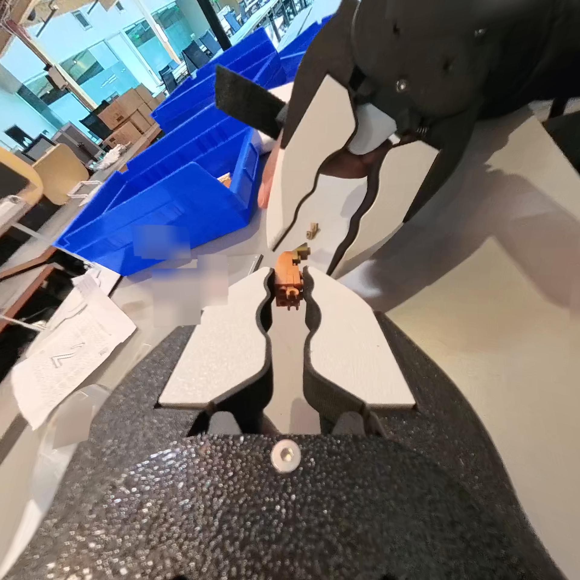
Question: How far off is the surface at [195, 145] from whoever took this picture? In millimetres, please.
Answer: 433 mm

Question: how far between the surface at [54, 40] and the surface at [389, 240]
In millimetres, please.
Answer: 8116 mm

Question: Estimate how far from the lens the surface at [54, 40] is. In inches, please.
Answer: 187.1 in

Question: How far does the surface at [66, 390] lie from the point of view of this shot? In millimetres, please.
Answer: 287 mm

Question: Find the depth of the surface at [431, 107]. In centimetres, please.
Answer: 12.5 cm

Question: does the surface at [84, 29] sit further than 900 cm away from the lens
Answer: Nope

